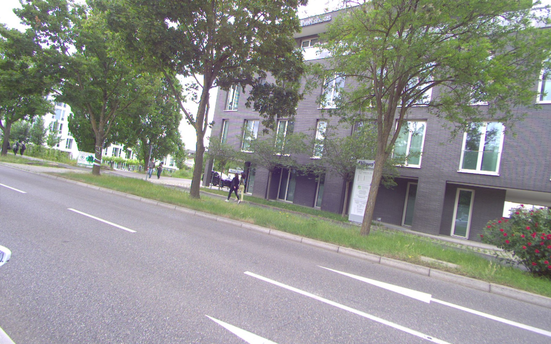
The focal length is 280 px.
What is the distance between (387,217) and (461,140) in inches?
235

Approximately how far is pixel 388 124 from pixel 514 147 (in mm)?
9467

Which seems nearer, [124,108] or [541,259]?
[541,259]

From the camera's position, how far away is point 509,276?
18.9ft

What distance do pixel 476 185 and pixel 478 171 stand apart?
2.60 feet

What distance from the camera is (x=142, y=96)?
16628mm

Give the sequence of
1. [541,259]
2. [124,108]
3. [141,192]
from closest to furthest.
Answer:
1. [541,259]
2. [141,192]
3. [124,108]

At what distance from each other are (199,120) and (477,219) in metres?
15.2

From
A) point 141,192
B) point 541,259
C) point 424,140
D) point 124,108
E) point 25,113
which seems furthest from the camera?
point 25,113

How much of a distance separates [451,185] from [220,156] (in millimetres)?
15056

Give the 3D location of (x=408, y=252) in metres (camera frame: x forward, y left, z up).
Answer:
(6.94, -3.24, -1.71)

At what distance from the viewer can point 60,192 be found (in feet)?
34.8

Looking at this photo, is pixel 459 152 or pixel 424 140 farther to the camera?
pixel 424 140

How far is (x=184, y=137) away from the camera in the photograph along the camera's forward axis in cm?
3909

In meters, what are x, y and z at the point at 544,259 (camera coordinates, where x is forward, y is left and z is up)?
(6.46, -6.11, -1.74)

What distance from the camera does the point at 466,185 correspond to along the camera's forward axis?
51.8ft

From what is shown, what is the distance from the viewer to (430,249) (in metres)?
7.40

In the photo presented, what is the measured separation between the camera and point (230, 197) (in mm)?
16092

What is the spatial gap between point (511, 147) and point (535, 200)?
7.69m

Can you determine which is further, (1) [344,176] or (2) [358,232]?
(1) [344,176]

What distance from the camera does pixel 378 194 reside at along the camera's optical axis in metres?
8.76

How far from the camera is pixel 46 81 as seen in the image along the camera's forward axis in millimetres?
15511

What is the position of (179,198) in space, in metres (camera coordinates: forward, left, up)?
(11.44, 3.92, -0.73)
